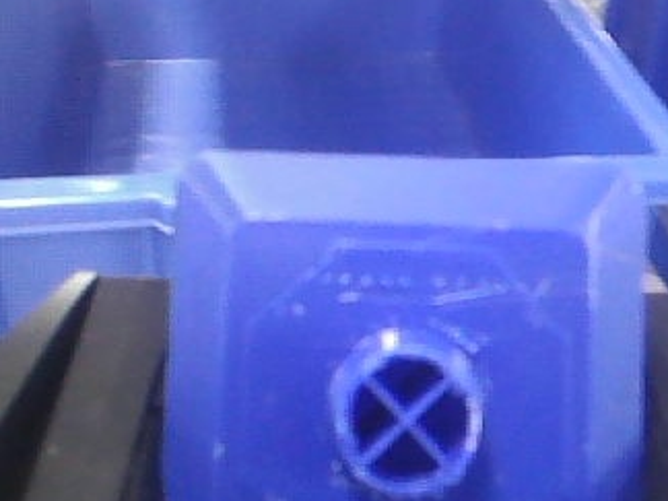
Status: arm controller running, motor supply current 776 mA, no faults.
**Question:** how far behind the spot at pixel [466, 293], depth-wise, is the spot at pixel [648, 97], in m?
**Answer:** 0.384 m

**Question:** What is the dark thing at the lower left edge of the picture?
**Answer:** Probably a black gripper finger

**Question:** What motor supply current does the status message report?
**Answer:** 776 mA

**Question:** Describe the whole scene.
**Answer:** A blue plastic piece with a round, cross-barred opening fills the lower middle of the view, with dark parts on either side of it. Behind it are what look like blue plastic bins, and the image is somewhat blurry.

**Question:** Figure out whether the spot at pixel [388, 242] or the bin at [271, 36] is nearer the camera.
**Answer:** The spot at pixel [388, 242]

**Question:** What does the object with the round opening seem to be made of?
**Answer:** It seems to be made of molded plastic.

